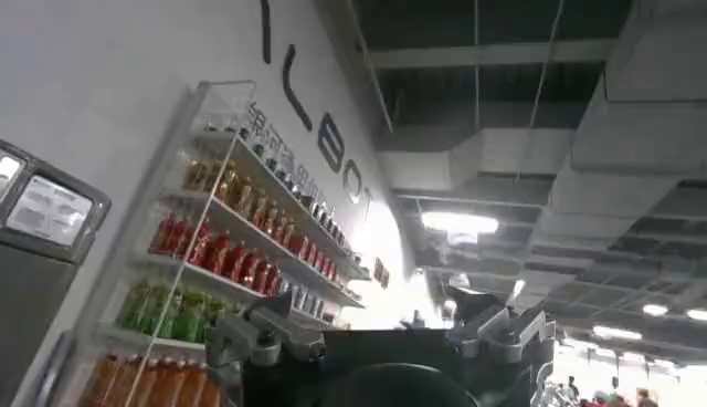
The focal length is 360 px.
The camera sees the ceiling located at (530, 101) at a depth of 4.532 m.
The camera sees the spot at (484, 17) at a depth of 3.537 m.
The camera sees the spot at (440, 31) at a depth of 3.632 m.
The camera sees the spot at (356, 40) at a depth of 3.951 m.
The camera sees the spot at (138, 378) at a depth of 1.361 m.
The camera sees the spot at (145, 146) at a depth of 1.651 m.
